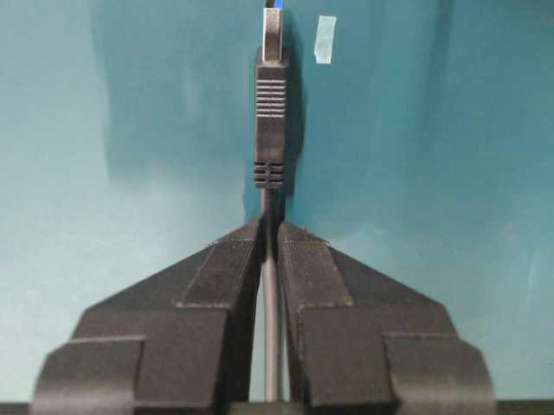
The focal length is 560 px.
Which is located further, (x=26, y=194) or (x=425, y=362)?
(x=26, y=194)

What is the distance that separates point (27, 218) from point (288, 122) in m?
0.08

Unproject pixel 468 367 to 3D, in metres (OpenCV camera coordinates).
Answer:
(0.027, 0.021, 0.079)

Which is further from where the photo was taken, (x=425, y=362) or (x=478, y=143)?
(x=478, y=143)

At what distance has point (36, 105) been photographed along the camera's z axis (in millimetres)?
147

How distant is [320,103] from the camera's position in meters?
0.15

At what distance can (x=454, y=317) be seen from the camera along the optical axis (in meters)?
0.18

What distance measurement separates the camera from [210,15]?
0.14m

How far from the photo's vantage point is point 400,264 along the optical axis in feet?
0.56

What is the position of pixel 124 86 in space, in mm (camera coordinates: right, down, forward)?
(-38, -33, 145)

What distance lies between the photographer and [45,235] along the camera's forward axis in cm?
16.6

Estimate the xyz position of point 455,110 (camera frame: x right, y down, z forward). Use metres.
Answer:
(0.047, -0.028, 0.147)

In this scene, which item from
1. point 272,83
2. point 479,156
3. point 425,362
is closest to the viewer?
point 425,362

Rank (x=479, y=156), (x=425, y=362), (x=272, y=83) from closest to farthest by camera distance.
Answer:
(x=425, y=362)
(x=272, y=83)
(x=479, y=156)

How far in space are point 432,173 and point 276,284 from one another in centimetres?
5.5

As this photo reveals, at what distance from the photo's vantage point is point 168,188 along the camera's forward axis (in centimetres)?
15.9

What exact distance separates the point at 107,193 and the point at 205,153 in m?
0.03

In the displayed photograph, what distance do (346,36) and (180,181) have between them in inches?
2.33

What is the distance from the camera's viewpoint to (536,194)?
158 millimetres

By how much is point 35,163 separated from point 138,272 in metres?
0.04

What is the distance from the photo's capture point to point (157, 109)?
5.81 inches

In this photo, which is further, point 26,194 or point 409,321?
point 26,194

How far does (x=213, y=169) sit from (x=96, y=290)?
5.7 cm
